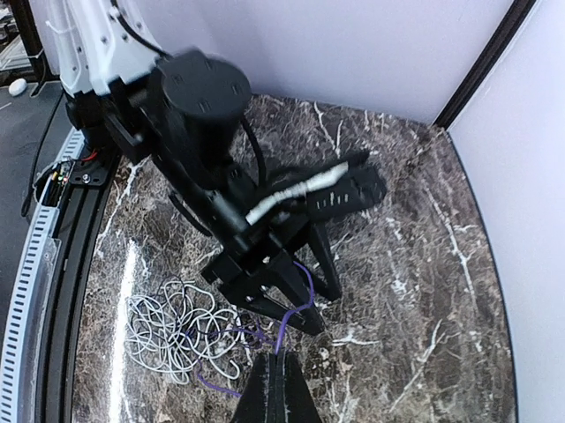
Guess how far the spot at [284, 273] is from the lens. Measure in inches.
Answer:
8.3 in
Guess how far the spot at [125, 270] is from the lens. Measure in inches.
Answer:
14.8 in
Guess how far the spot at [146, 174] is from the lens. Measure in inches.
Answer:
17.9 in
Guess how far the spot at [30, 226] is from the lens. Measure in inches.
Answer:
14.6 in
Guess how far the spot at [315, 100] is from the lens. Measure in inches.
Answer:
26.4 in
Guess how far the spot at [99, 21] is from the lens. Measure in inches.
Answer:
7.4 in
